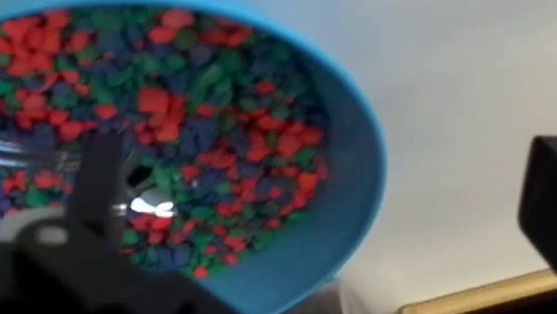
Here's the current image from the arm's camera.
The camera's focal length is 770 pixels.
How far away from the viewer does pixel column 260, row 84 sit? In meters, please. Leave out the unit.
0.262
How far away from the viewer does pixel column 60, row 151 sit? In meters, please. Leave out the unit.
0.258
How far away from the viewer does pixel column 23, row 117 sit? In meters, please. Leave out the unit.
0.251
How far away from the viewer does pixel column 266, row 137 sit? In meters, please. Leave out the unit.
0.276
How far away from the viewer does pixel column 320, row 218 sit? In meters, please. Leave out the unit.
0.297
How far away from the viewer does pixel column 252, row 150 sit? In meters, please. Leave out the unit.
0.279
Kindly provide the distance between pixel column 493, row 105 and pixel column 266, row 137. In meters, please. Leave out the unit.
0.114
